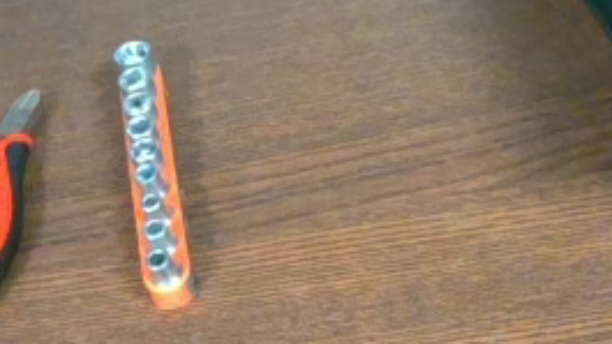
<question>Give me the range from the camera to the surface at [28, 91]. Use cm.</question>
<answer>32.0cm</answer>
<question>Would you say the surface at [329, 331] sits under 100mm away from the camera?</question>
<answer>no</answer>
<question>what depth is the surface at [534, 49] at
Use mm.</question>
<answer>307mm</answer>
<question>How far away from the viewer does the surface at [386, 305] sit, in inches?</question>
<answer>9.4in</answer>
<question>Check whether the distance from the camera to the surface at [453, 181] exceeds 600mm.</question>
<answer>no</answer>
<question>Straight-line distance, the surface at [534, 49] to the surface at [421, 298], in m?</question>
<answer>0.125m</answer>
